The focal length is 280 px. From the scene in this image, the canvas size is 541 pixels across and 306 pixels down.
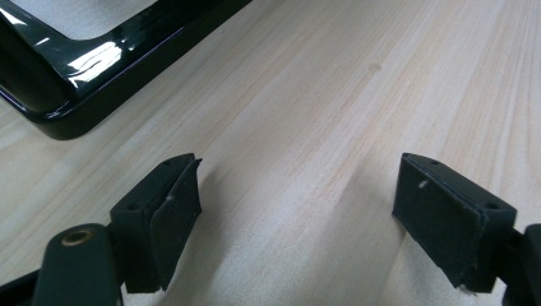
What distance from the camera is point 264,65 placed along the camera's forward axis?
140 mm

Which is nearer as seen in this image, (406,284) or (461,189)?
(461,189)

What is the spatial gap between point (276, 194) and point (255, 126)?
3.3 cm

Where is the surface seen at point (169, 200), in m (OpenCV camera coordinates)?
(-0.026, 0.012, 0.069)

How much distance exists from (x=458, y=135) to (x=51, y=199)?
0.169 metres

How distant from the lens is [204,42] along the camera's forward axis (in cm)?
14.8

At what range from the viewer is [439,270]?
0.094 m

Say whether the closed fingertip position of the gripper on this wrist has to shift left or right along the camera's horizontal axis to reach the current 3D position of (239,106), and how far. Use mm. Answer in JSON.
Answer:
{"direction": "left", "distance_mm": 24}

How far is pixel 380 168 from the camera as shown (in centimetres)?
11.3

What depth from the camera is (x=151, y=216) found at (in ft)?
0.206

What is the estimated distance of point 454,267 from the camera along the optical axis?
6.4 centimetres

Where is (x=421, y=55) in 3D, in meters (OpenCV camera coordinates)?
(0.080, -0.052, 0.146)

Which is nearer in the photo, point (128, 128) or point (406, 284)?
point (406, 284)

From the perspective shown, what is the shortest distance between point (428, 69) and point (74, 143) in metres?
0.170

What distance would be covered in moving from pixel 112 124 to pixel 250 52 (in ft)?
0.246

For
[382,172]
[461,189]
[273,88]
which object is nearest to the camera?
[461,189]

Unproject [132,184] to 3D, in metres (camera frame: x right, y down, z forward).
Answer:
(-0.054, 0.012, 0.108)

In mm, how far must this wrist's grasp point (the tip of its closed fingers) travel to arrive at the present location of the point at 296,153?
8

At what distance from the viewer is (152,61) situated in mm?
130

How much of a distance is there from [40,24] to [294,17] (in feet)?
0.424

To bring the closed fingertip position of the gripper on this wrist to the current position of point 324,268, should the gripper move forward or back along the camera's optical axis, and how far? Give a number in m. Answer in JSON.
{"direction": "back", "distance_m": 0.019}

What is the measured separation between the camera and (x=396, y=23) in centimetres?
15.9

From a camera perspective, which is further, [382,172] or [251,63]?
[251,63]

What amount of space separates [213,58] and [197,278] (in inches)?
4.10

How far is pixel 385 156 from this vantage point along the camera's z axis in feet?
0.381

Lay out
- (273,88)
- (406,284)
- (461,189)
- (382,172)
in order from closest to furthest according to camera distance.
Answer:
1. (461,189)
2. (406,284)
3. (382,172)
4. (273,88)

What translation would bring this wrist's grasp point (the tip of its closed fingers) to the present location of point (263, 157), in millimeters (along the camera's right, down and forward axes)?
(-13, -6, 1)
